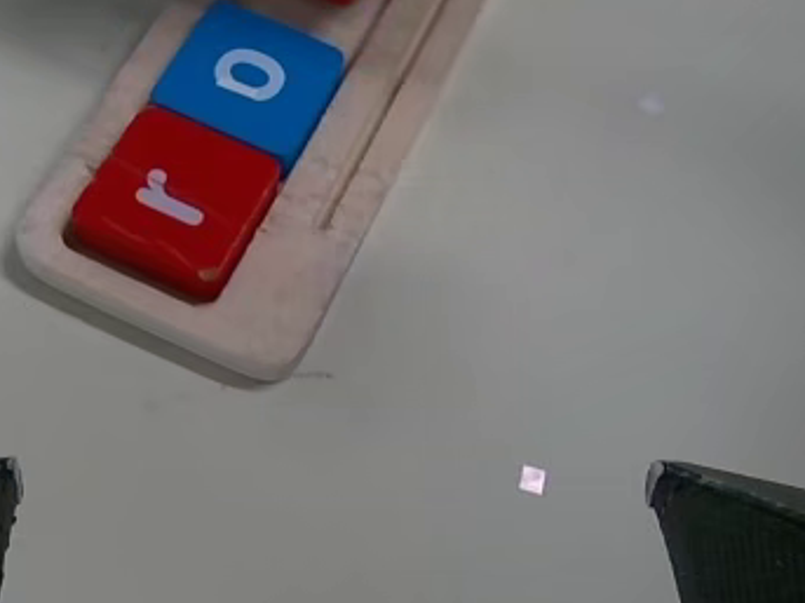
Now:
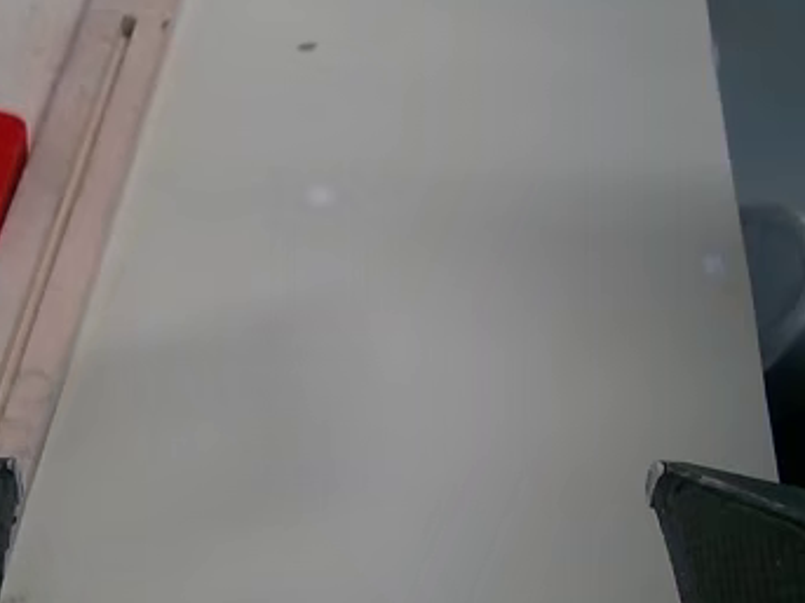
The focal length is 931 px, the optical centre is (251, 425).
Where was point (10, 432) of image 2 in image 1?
[343, 216]
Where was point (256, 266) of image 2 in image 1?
[568, 124]
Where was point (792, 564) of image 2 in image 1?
on the gripper
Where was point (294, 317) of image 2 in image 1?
[593, 172]
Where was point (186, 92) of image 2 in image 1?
out of view
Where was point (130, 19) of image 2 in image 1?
out of view
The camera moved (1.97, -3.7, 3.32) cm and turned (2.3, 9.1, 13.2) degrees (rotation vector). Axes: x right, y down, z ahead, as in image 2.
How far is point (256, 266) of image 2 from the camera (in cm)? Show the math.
Same point in image 1: (568, 124)
Lens distortion: small
Without the rotation = (568, 124) rotated by (-2.3, -9.1, -13.2) degrees = (340, 129)
Shift in y = 129 - 266 = -137 px
Pixels from centre = 129 - 425 = -296 px
Depth = (focal length × move down - pixels from centre × move ahead) / shift = (931 × (-3.7) - (-296) × 3.32) / (-137) = (-3444.7 - (-982.72)) / (-137) = -2461.98 / (-137) = 18.0 cm
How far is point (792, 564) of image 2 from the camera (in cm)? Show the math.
Same point in image 1: it moves with the camera, so can't triangulate
Estimated depth ≈ 7.6 cm
